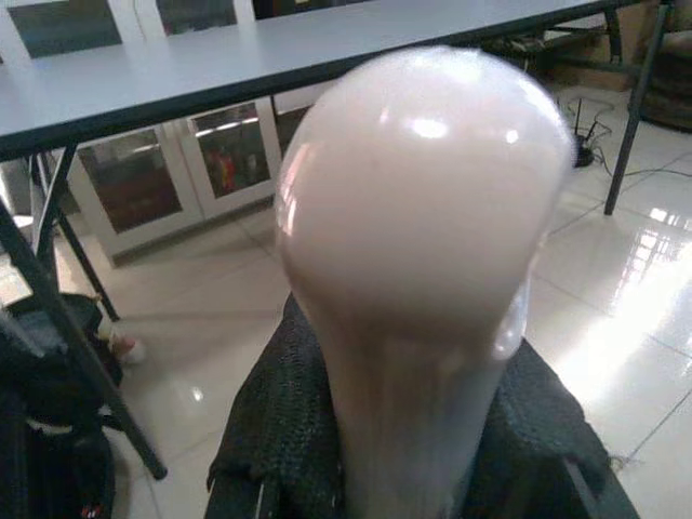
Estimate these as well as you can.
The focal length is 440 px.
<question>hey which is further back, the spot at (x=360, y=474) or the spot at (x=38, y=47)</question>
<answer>The spot at (x=38, y=47).</answer>
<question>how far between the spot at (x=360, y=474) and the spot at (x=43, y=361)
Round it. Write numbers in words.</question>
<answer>Ninety-six centimetres.</answer>
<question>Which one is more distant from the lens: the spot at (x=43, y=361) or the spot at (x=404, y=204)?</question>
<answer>The spot at (x=43, y=361).</answer>
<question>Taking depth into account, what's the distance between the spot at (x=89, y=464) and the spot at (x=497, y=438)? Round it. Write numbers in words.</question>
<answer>Eighty-eight centimetres.</answer>
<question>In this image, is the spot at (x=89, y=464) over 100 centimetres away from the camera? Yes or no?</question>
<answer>No.</answer>
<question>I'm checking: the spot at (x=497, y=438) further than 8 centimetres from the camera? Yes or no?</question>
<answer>No.</answer>
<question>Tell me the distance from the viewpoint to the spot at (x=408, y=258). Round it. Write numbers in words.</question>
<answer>Five centimetres.</answer>
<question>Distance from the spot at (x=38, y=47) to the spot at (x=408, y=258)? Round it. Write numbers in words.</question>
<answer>One hundred thirty-nine centimetres.</answer>
